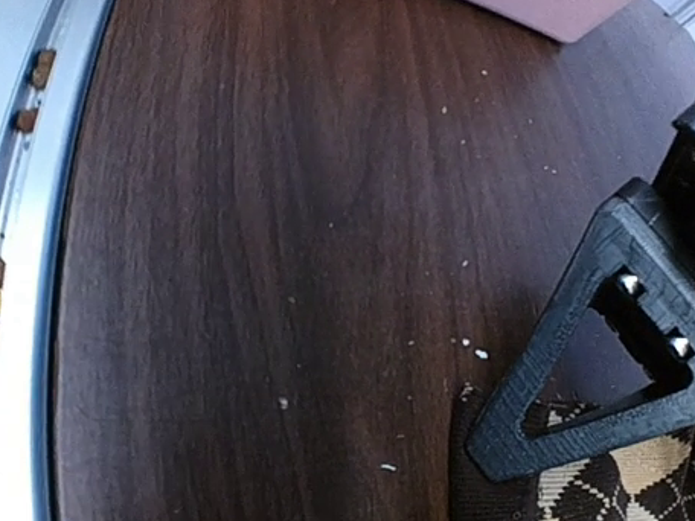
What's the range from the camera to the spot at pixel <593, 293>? Approximately 12.2 cm.
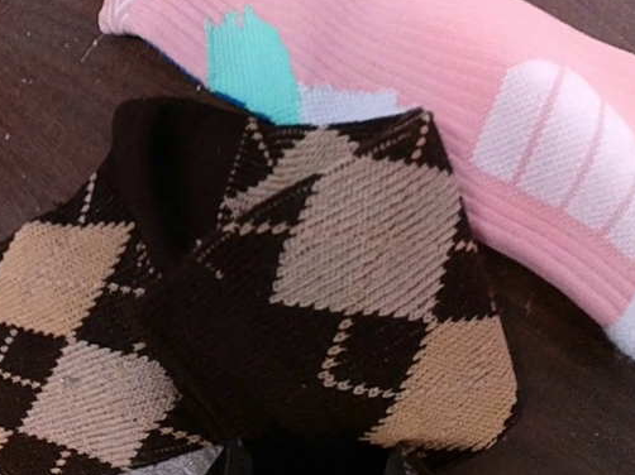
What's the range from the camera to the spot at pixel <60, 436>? Approximately 9.2 cm.
